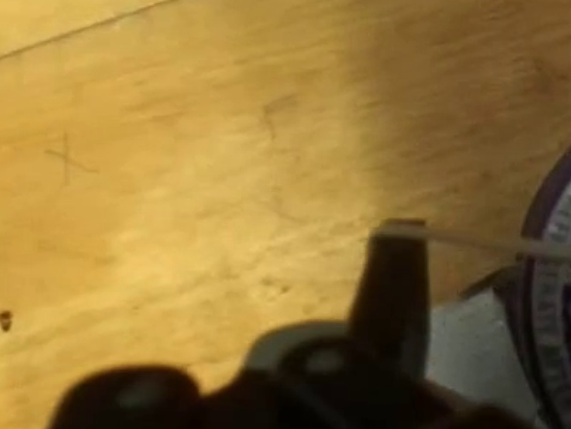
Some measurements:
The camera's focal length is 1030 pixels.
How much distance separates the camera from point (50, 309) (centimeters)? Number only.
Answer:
32.8
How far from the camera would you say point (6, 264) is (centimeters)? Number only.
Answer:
33.4
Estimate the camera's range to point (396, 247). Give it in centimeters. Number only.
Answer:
14.6
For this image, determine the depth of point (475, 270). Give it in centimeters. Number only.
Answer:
28.6
